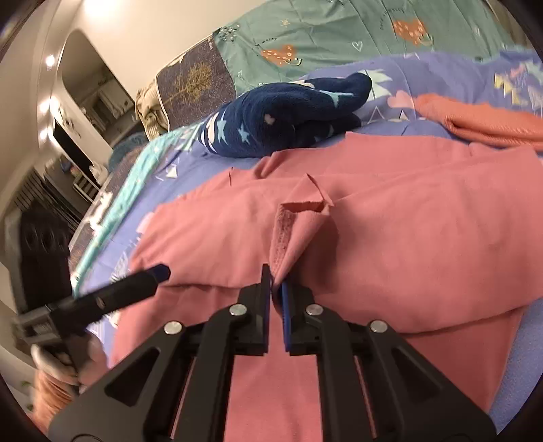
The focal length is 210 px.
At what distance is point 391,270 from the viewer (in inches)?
4.35

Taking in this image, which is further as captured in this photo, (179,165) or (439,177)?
(179,165)

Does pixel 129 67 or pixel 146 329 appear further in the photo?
pixel 129 67

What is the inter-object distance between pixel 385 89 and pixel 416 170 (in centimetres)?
30.4

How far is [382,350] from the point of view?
2.09 inches

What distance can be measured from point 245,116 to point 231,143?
0.074 metres

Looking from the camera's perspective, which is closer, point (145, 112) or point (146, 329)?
point (146, 329)

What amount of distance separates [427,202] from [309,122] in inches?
6.55

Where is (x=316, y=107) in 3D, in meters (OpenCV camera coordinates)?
(0.052, -0.127, 0.219)

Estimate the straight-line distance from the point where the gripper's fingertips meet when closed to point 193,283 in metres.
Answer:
0.098

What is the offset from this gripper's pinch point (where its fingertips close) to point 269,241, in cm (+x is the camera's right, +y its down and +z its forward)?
(-0.3, -1.5, 4.5)

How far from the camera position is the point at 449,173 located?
0.122 metres

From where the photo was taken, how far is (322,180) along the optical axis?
0.613ft

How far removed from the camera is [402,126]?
201mm

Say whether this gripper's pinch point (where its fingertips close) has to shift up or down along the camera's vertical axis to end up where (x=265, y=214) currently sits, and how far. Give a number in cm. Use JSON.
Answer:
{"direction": "up", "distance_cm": 3.8}

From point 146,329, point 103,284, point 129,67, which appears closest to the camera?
point 146,329

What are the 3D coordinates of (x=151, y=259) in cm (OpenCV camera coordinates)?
(-16.9, 6.1, 25.3)

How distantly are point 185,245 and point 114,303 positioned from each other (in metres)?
0.143

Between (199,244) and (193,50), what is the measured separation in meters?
1.199

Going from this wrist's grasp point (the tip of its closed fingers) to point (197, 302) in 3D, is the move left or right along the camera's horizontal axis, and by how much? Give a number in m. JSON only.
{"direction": "left", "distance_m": 0.068}

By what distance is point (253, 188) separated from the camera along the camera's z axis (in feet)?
0.739

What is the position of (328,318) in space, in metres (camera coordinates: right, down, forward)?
(0.022, 0.040, 0.073)

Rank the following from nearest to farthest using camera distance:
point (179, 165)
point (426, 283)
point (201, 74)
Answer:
point (426, 283), point (179, 165), point (201, 74)

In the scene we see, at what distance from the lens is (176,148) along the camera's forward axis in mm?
621

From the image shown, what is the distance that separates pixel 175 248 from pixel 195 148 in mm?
401

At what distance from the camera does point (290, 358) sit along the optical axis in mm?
109

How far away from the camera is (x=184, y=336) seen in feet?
0.209
